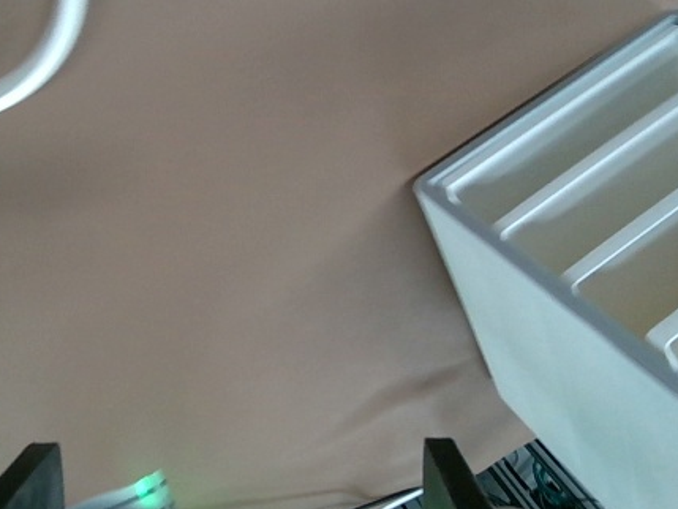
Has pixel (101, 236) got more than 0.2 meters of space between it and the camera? yes
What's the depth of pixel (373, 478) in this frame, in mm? 764 millimeters
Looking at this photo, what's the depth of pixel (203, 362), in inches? 20.4 inches
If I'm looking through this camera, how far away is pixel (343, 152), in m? 0.462 meters
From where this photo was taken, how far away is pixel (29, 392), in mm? 452 millimeters
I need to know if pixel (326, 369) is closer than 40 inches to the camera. yes
